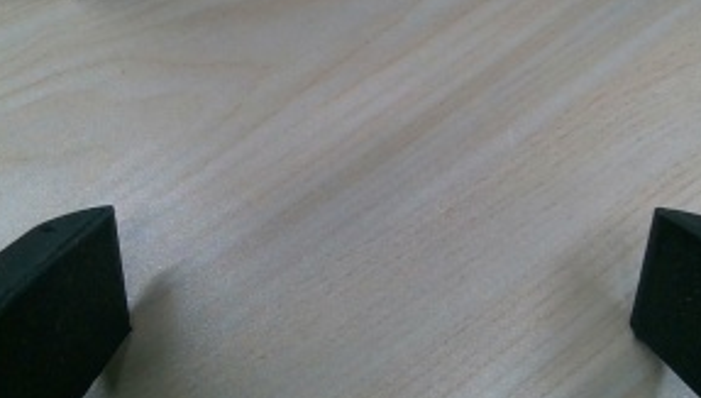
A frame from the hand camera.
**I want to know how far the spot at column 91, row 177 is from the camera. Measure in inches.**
5.3 inches.

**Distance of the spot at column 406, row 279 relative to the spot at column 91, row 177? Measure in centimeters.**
8.4 centimeters.

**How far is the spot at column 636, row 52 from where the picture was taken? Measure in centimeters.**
15.8 centimeters.

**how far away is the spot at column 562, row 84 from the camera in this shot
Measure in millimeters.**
151 millimeters.

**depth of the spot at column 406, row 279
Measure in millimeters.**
124 millimeters.

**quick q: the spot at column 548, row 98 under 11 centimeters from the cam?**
No.

